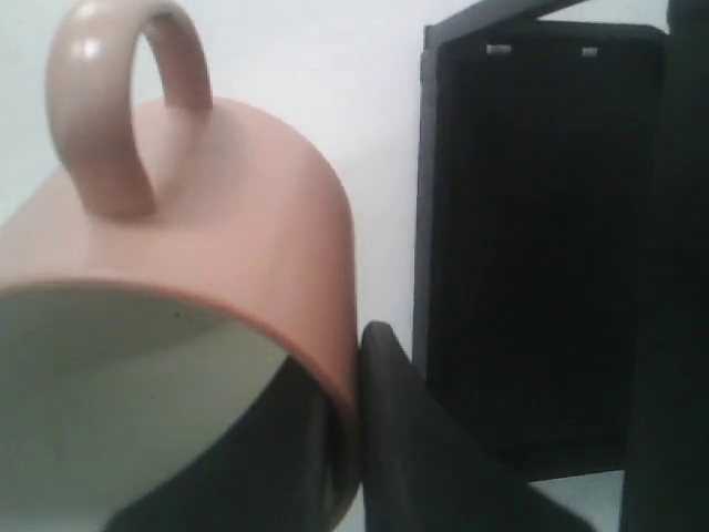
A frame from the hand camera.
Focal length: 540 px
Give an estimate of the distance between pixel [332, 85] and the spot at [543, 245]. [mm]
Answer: 136 mm
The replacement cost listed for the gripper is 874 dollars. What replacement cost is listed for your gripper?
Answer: The listed replacement cost for the gripper is 874 dollars.
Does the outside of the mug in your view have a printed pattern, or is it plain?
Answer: The visible outside of the mug is plain, with no printed pattern.
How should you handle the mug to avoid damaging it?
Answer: Keep a steady but gentle grip and set it down softly so it doesn't chip or crack.
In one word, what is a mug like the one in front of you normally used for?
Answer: Drinking
